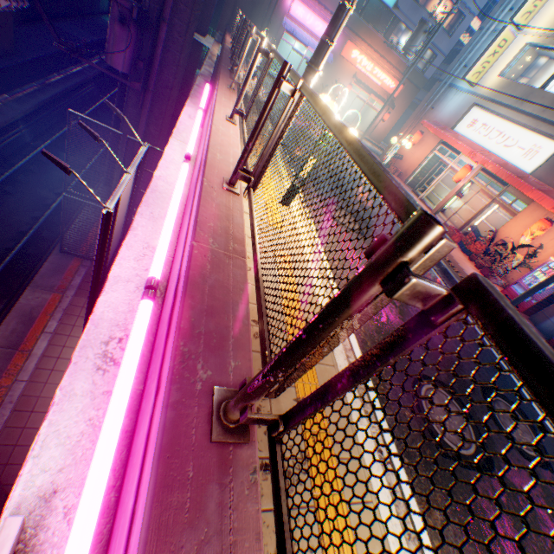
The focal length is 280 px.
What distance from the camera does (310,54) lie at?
26953 mm

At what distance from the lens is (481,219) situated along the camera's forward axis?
14.9 m

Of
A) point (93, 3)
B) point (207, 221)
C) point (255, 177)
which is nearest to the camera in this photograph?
point (207, 221)

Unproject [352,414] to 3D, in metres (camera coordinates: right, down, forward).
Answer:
(0.87, 1.57, 3.17)

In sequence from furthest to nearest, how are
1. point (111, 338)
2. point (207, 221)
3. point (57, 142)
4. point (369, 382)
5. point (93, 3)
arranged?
point (93, 3), point (57, 142), point (369, 382), point (207, 221), point (111, 338)

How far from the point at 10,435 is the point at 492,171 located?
18922 millimetres

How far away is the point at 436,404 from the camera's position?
2.47ft

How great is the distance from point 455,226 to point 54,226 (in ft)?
67.6

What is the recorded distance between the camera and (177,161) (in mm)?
4613

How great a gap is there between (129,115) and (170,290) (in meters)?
11.0

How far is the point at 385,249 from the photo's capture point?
2.43ft

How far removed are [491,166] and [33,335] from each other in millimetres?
18576

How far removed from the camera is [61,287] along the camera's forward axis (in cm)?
868

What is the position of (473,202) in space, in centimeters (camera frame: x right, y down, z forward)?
(1142, -434, 1606)

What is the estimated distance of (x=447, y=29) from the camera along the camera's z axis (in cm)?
2462

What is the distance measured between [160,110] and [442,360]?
12058 millimetres

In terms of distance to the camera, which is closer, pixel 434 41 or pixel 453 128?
pixel 453 128

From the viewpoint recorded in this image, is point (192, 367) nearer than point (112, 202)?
Yes

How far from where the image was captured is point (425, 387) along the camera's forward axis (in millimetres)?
4609

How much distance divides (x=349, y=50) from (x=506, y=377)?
94.1ft

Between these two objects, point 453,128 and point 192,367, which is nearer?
point 192,367

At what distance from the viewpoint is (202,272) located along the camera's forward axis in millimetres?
2043

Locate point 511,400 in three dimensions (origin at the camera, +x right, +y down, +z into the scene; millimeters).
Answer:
(4933, 2599, 5836)
